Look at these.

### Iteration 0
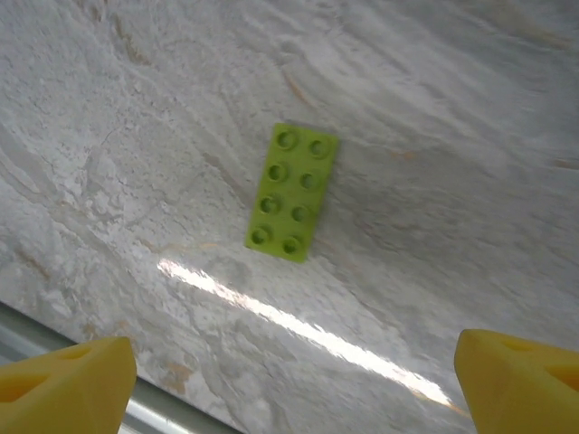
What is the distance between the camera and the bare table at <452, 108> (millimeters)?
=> 166
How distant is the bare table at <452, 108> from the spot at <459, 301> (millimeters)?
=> 92
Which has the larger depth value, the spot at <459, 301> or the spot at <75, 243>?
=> spot at <75, 243>

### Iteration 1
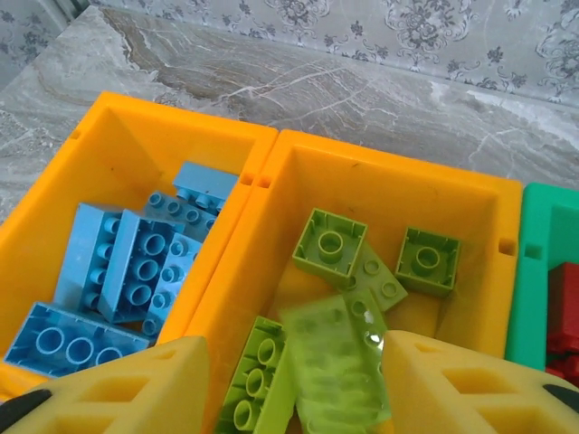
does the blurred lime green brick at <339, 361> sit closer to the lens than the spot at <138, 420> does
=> No.
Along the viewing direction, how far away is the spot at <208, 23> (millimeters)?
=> 382
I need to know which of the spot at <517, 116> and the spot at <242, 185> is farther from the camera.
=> spot at <517, 116>
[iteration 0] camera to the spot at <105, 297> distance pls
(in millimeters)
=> 203
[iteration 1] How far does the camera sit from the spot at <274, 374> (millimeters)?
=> 168
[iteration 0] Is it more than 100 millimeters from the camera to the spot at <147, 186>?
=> Yes.
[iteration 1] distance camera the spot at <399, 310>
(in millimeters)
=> 210
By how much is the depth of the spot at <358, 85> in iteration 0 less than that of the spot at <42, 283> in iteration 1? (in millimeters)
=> 31
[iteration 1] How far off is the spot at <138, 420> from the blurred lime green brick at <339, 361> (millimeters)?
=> 141
